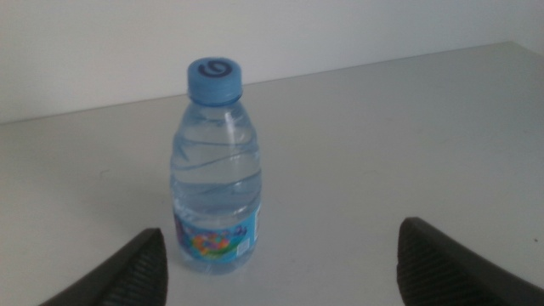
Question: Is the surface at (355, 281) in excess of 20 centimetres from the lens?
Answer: Yes.

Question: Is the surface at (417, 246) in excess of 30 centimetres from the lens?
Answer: No.

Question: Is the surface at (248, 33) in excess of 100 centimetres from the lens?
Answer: No.

